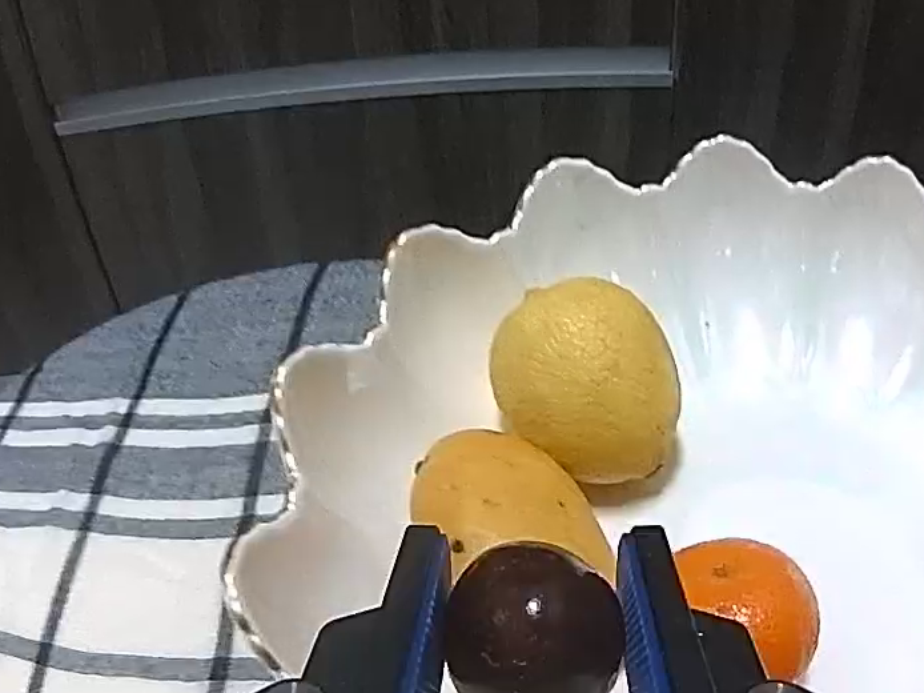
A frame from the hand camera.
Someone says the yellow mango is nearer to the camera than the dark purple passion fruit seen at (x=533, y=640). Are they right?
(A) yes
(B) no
B
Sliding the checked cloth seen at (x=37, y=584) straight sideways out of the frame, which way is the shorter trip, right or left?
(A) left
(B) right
A
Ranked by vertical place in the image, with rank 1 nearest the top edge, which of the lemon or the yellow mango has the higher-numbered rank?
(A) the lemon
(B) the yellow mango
B
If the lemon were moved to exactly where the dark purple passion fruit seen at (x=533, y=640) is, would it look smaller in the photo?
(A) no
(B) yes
A
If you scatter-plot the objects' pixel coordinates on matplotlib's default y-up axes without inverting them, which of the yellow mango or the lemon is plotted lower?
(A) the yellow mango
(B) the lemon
B
